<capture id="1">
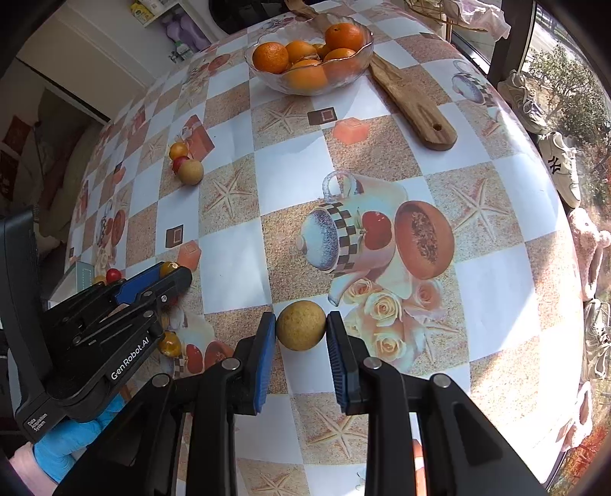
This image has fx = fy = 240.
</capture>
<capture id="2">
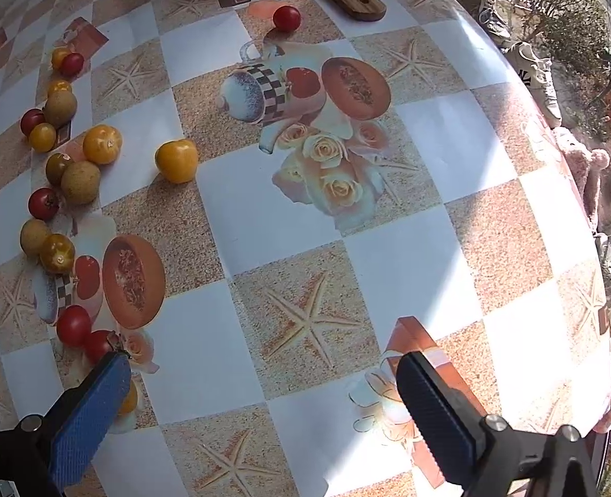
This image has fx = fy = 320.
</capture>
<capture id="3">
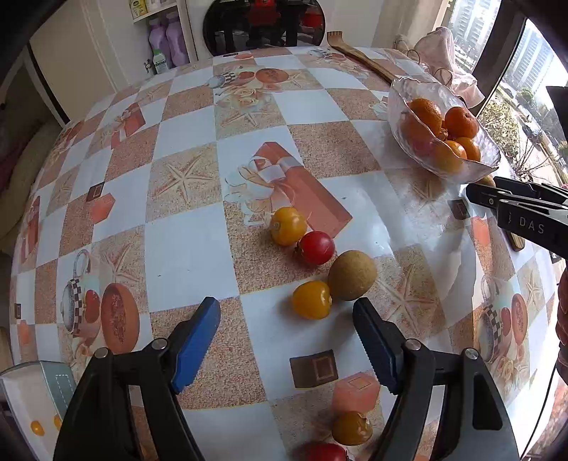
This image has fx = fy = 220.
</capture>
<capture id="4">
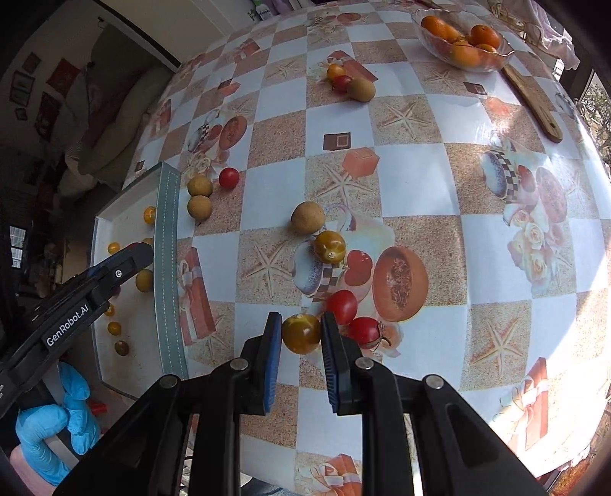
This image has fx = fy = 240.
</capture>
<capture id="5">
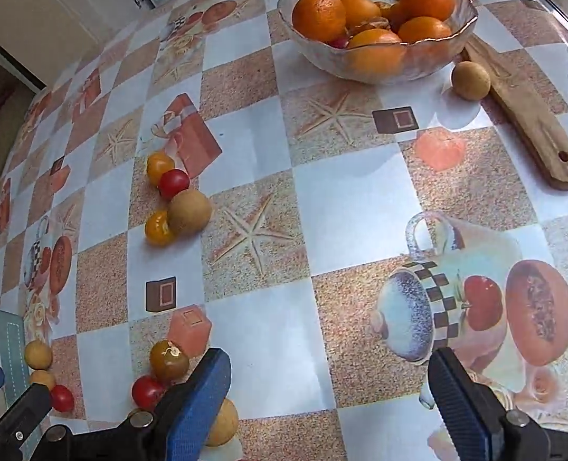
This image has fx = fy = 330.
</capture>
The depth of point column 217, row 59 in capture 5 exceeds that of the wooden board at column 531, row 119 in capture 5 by 12 cm.
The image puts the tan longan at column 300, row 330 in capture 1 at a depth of 11 cm.
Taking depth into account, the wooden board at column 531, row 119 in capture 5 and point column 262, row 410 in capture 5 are 22 cm apart.
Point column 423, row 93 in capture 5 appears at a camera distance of 18 cm.
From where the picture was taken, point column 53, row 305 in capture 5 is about 23 cm away.
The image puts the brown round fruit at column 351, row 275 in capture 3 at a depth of 11 cm.
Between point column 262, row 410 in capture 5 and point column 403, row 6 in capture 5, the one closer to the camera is point column 262, row 410 in capture 5.
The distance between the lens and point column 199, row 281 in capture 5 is 18 cm.
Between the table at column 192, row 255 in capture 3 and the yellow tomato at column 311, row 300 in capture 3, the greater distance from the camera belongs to the table.
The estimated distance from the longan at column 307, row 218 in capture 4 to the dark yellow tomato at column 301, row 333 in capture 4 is 9 cm.
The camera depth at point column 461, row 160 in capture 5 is 16 cm.
